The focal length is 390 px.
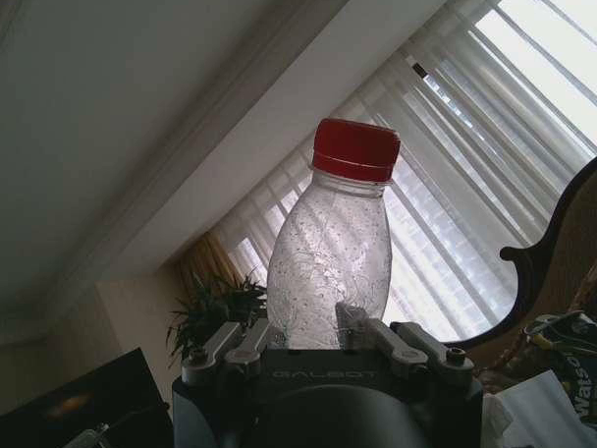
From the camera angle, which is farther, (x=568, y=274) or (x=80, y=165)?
(x=80, y=165)

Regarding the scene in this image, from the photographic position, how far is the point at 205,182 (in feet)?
7.752

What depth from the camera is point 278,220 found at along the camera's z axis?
2.876 m

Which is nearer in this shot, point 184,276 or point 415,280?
point 415,280

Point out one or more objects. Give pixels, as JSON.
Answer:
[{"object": "bottle", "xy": [333, 255]}]

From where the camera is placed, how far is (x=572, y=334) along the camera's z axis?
1.058 feet

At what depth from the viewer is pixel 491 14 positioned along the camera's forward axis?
2241 millimetres

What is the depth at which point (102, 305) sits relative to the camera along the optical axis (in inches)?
102.53

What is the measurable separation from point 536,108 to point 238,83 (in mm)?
1631

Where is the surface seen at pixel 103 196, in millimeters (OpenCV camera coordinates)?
(-1202, -167, 2346)

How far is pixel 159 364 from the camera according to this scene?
2650 millimetres

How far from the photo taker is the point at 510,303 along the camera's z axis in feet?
6.964

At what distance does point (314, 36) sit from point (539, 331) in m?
1.751

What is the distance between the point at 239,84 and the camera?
1990 mm

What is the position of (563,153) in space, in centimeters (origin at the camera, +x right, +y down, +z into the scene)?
(141.0, -37.4, 204.6)

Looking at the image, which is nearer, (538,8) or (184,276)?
(538,8)

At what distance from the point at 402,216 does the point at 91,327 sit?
7.405ft

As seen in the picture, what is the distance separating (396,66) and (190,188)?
152.4cm
